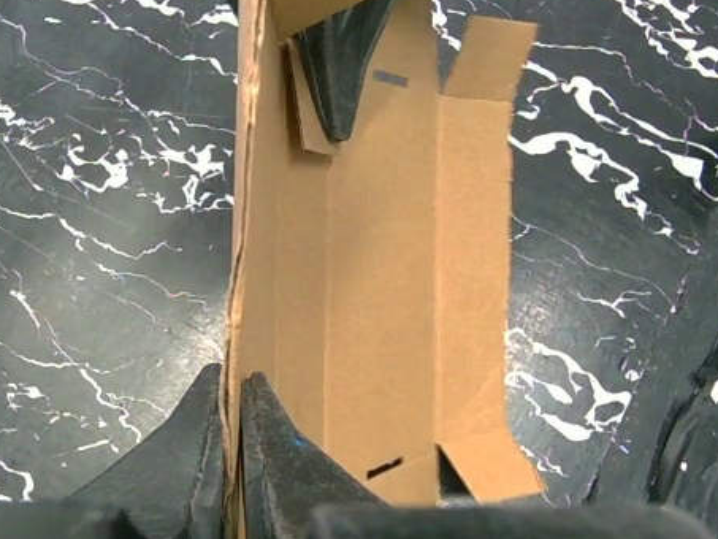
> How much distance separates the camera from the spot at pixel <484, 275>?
Estimated at 35.6cm.
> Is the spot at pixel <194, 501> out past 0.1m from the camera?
No.
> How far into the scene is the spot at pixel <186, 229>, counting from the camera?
Estimated at 39.0cm.
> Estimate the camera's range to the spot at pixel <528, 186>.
The spot at pixel <528, 186> sits about 42.9cm away.
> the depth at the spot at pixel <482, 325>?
Depth: 35.3cm.
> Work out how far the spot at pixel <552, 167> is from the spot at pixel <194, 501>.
Roughly 39.3cm in a straight line.
